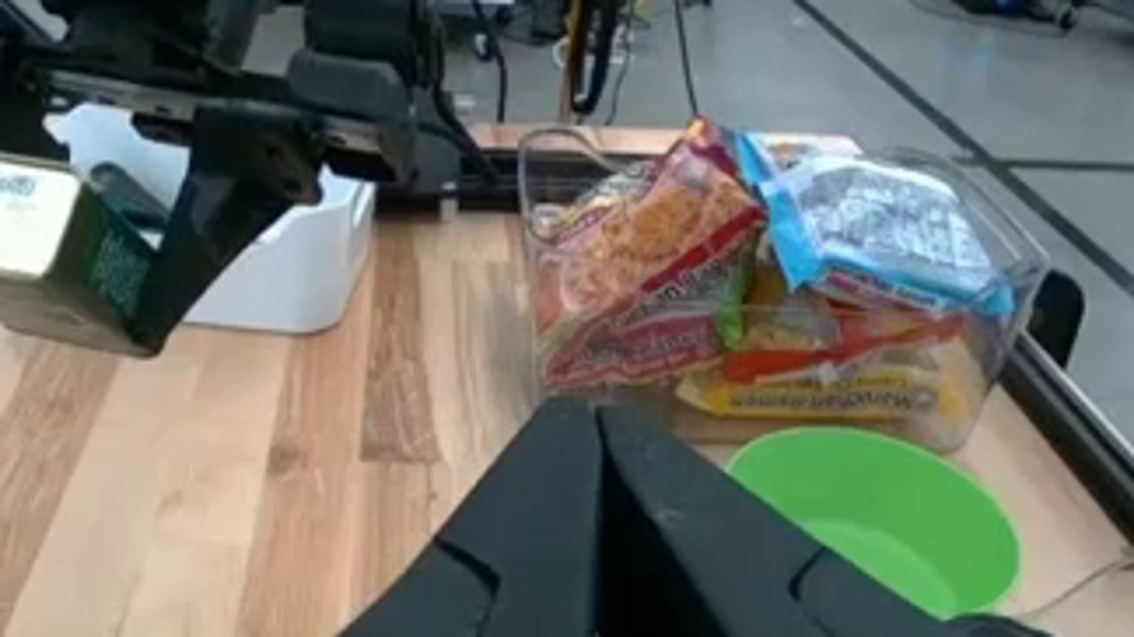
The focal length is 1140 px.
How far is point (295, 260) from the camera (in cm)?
61.6
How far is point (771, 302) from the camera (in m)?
0.55
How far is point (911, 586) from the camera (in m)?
0.48
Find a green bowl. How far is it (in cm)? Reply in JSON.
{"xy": [859, 484], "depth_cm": 50.8}
